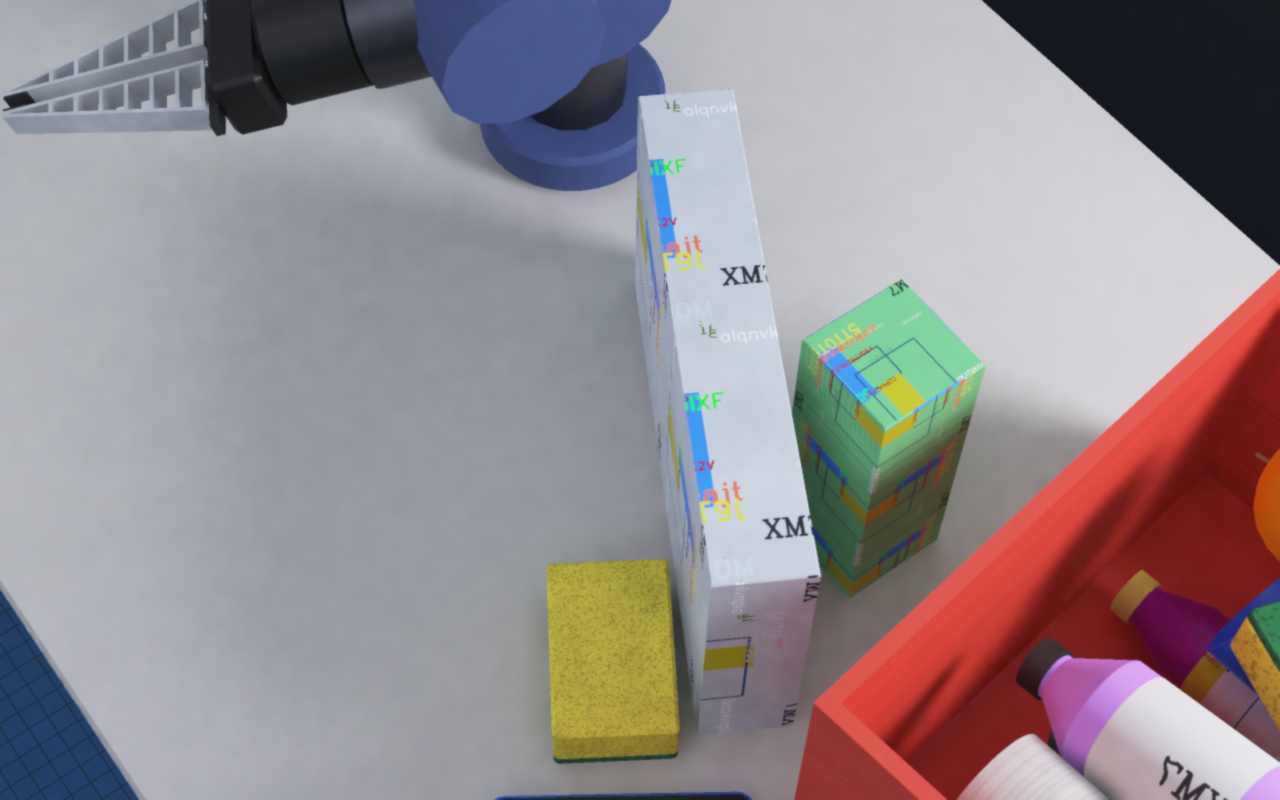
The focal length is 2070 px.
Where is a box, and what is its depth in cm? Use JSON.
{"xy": [881, 432], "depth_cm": 107.9}
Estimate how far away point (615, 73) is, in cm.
135.8
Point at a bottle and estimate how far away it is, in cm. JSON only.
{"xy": [1142, 732], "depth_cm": 100.5}
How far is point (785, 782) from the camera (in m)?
1.177
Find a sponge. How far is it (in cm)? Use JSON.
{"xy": [612, 661], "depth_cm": 117.3}
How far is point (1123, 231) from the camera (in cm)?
138.8
